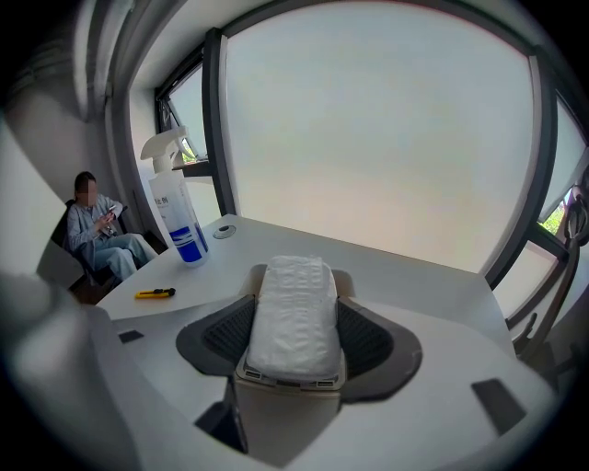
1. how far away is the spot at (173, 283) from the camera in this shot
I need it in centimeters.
~19.6cm
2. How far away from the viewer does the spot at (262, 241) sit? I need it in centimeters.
~30.6cm
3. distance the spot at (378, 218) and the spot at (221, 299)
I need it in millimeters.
~636mm
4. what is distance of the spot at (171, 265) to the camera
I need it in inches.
~9.3in
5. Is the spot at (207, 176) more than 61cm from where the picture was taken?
yes
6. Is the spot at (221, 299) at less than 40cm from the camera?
yes
